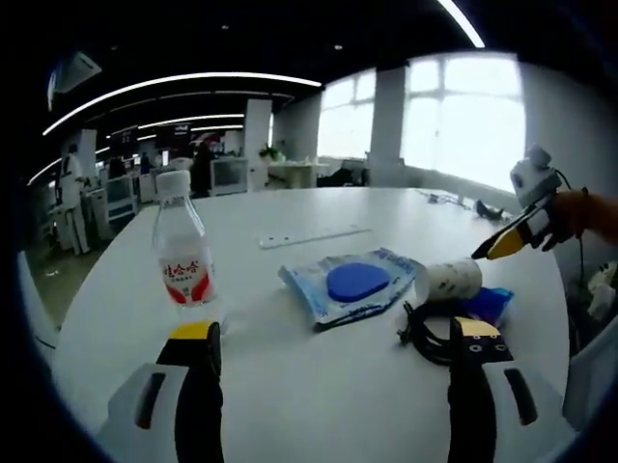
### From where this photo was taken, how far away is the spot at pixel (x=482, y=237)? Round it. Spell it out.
twenty-three inches

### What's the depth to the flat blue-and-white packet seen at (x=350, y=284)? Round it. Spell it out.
twelve inches

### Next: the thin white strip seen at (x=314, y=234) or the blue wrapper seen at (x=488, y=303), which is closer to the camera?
the blue wrapper

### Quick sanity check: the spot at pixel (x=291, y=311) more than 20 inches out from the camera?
no

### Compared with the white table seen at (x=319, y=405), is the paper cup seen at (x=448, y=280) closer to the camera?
no

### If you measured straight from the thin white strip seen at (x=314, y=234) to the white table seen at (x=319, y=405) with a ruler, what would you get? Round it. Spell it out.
fifteen inches

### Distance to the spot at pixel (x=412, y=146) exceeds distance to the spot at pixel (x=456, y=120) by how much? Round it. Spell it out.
twenty-six inches

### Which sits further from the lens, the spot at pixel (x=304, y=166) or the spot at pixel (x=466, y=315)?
the spot at pixel (x=304, y=166)

